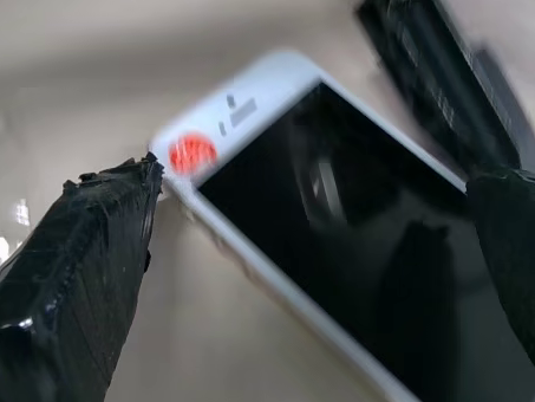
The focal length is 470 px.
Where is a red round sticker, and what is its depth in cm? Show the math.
Pixel: (194, 150)
Opposite edges: (171, 163), (211, 142)
Size in the image = sqrt((211 - 171)^2 + (163 - 142)^2) = 45 px
Actual size ≈ 1.2 cm
Depth = focal length * actual size / size in the image = 470 * 1.2 / 45 = 12.5 cm
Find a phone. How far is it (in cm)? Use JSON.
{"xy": [246, 167], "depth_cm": 12.0}
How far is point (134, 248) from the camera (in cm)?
9.7
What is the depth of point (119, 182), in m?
0.087
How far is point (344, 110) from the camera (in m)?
0.135
